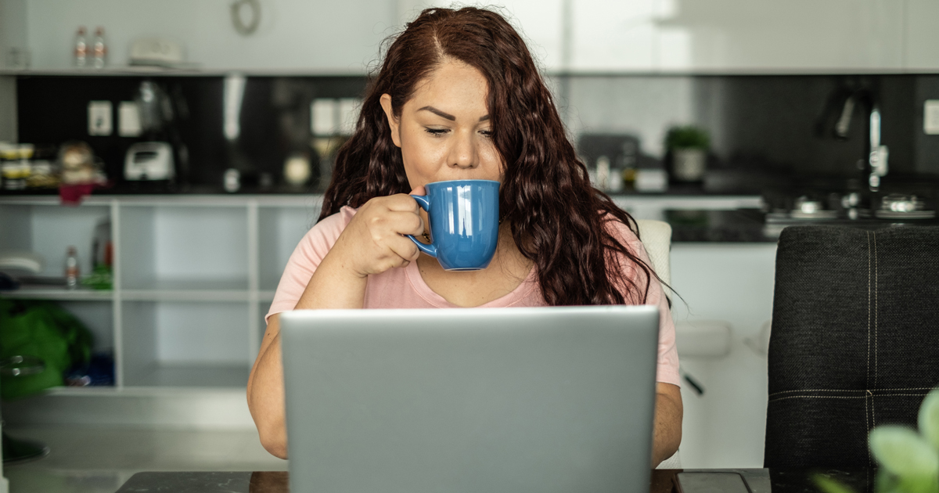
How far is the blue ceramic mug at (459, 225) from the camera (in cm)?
77.1
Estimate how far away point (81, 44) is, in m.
3.291
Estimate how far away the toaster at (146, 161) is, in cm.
321.7
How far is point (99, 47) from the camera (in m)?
3.318
